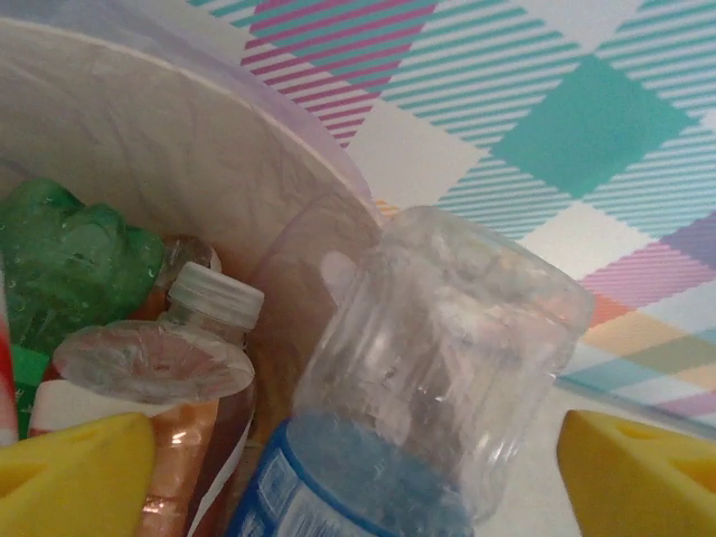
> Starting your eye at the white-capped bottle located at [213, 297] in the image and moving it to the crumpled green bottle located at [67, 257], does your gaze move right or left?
Left.
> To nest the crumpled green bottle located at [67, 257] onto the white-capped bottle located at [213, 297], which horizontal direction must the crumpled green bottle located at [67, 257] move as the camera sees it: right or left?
Right.
